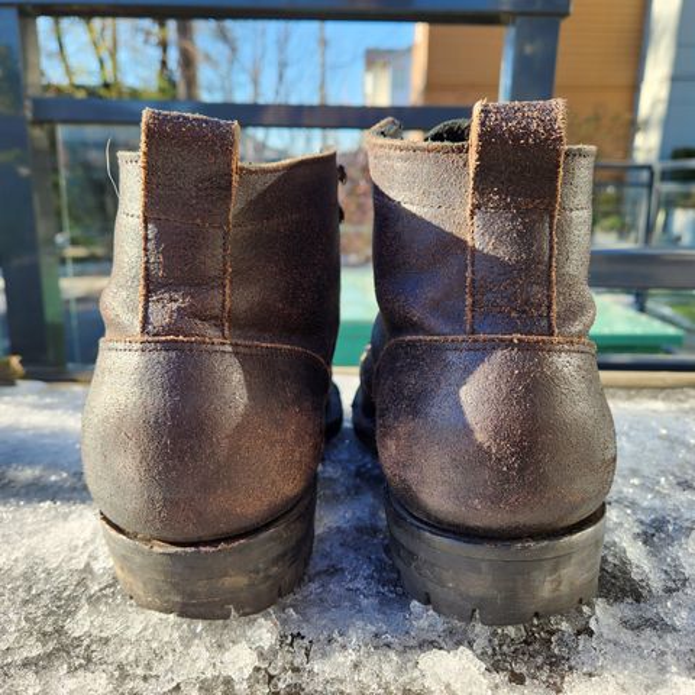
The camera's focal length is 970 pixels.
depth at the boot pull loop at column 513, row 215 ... 35.0 centimeters.
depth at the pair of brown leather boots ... 36.6 centimeters.
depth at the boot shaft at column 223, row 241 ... 35.8 centimeters.
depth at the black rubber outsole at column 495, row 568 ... 34.6 centimeters.
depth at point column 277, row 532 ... 36.2 centimeters.
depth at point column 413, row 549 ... 36.5 centimeters.
